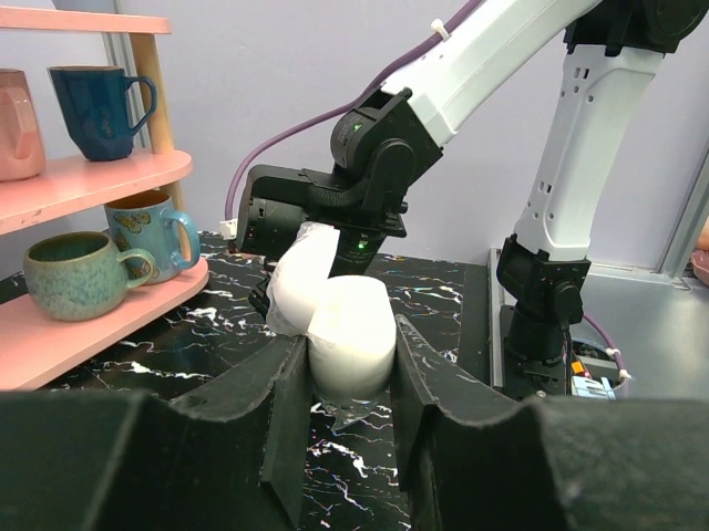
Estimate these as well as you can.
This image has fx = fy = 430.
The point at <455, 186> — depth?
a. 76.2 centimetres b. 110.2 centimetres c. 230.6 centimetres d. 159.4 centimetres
a
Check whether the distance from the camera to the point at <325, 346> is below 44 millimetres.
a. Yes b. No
b
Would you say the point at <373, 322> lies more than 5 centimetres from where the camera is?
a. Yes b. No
a
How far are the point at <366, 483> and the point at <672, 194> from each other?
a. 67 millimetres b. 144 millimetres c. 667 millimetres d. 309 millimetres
c
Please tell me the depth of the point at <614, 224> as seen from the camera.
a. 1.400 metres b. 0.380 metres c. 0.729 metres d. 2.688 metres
c
